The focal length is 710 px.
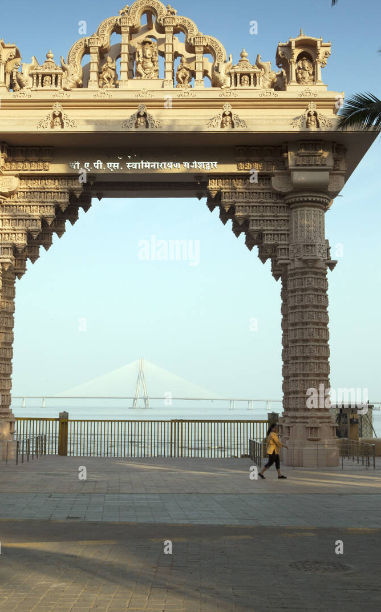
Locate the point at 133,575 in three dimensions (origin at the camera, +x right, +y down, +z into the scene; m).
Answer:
(-0.62, 2.89, 7.73)

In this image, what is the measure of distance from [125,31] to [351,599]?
20133mm

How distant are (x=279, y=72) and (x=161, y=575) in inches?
743

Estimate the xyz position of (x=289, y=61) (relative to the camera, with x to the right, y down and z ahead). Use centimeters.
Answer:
(314, -776, 2233)

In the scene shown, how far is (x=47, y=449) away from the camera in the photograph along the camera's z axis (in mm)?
26053

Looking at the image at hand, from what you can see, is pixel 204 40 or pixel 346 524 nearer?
pixel 346 524

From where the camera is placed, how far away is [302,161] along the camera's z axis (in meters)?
21.4

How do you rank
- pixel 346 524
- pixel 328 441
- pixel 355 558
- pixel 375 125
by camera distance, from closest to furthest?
pixel 355 558 → pixel 346 524 → pixel 375 125 → pixel 328 441

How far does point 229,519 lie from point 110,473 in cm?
755

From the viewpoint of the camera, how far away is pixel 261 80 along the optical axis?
883 inches

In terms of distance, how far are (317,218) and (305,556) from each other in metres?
14.3

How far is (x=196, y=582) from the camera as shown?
7391 mm

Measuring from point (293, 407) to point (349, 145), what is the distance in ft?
26.7

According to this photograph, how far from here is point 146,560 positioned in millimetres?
8491

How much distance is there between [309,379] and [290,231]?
4567 mm

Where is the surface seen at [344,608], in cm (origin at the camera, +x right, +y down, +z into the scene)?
(136, 268, 646)

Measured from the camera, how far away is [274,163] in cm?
2208

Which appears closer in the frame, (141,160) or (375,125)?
(375,125)

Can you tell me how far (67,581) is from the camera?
7382 millimetres

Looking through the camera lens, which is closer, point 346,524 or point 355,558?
point 355,558

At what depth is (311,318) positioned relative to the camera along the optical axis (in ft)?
69.2

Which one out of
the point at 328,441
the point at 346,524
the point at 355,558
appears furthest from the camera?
the point at 328,441

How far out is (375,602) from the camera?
670 cm
